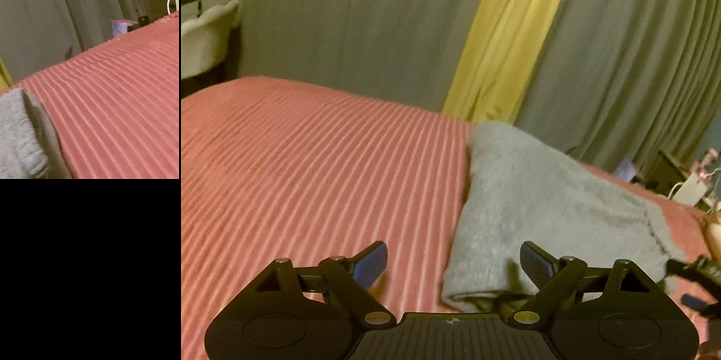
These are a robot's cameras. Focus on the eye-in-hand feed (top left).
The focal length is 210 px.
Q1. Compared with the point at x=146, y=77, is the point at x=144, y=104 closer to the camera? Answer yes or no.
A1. yes

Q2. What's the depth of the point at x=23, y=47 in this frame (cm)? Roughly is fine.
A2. 116 cm

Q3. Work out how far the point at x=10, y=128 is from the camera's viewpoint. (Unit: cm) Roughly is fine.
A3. 19 cm

